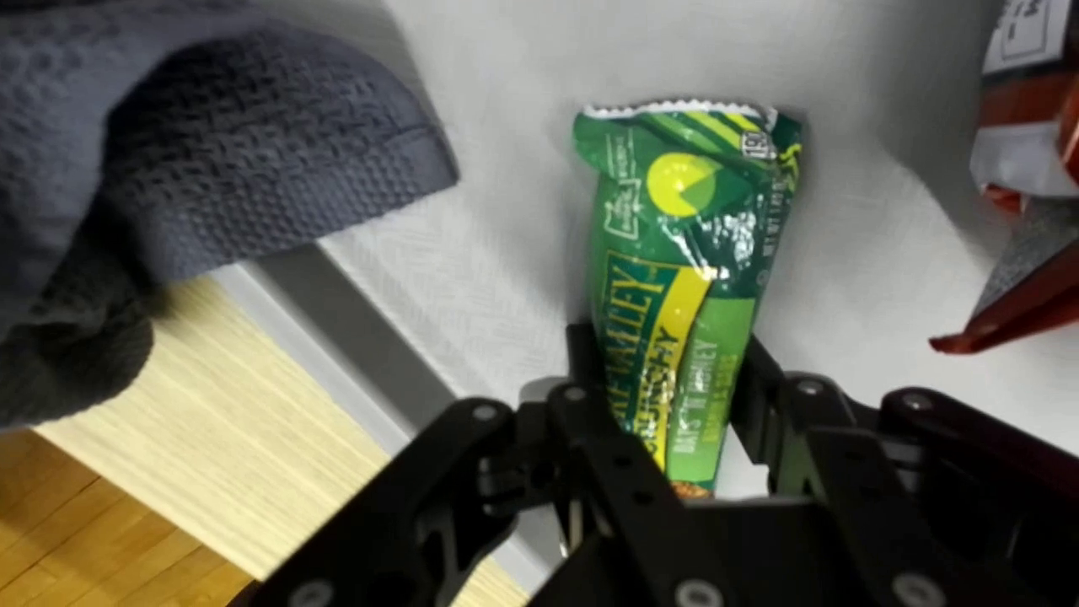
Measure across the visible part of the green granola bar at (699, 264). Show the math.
Actual span ≈ 9.1 cm
Edges: (684, 100), (718, 468)
Apparent span = √((718 − 684)² + (468 − 100)²) = 370 px
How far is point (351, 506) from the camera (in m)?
0.09
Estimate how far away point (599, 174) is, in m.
0.15
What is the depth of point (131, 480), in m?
0.21
